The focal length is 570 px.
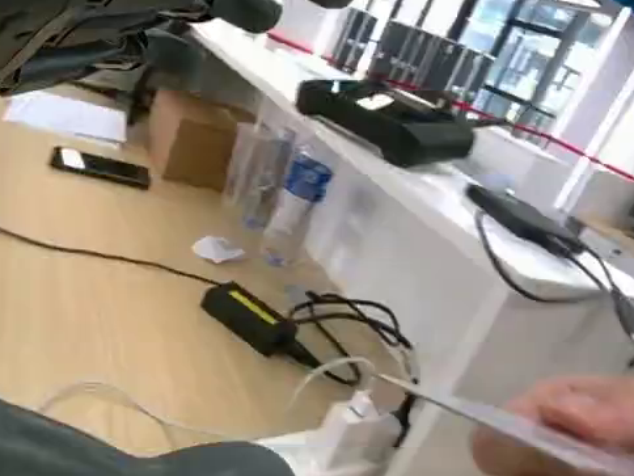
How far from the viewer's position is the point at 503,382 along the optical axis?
0.449 metres

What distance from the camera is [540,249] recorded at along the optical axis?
0.512 metres

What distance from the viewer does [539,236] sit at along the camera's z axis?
0.525 meters

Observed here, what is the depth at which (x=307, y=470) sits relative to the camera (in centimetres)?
48.0
